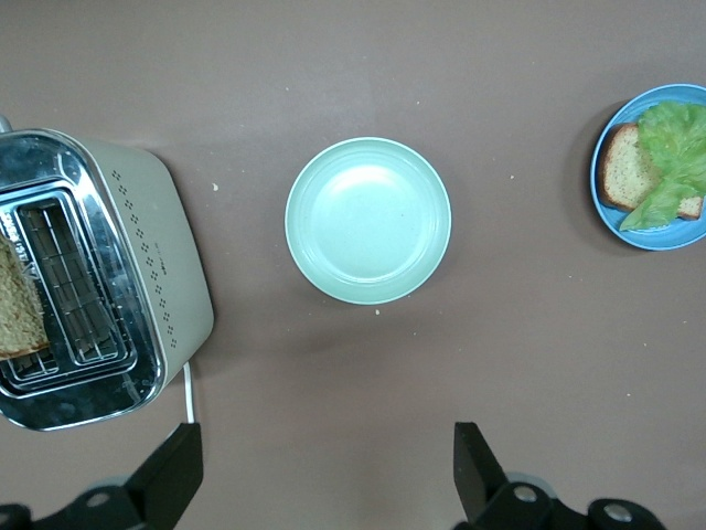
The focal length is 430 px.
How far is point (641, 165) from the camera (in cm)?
50.7
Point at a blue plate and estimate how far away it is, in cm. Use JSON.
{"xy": [673, 236], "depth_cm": 54.0}
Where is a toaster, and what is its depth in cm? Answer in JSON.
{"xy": [94, 221], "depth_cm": 34.1}
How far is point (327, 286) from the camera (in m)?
0.529
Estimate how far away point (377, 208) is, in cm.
52.6
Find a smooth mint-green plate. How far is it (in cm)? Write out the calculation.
Pixel: (368, 210)
Opposite edges: (367, 138), (367, 304)
Size in the image = 304 - 138 = 166 px
Physical size ~ 19.9 cm
Distance from the camera = focal length * physical size / size in the image = 430 * 19.9 / 166 = 51.5 cm
